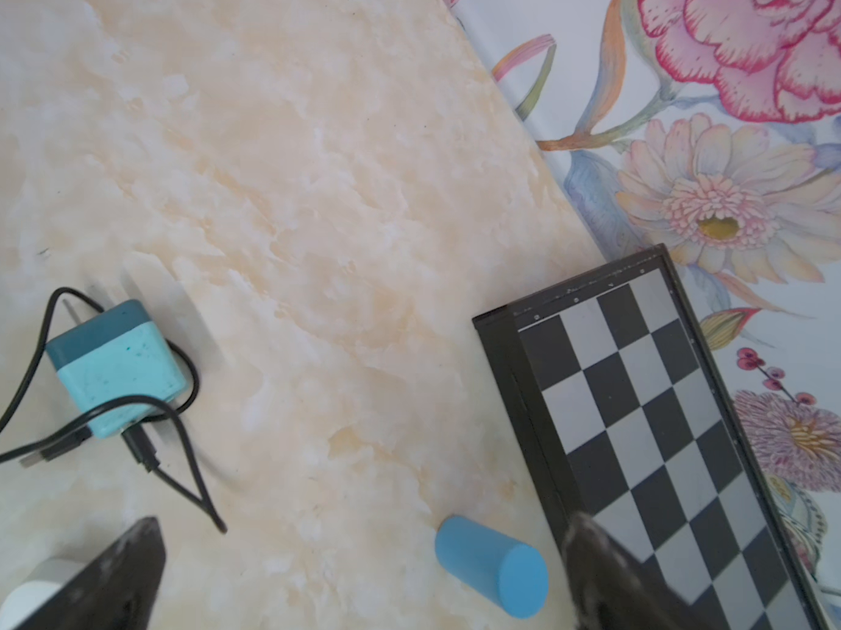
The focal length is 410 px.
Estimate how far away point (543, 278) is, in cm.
31.3
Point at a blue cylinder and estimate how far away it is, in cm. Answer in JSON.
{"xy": [491, 565], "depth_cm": 19.7}
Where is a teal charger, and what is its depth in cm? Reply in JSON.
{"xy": [118, 369], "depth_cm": 17.6}
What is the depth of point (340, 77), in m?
0.29
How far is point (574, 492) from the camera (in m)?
0.24
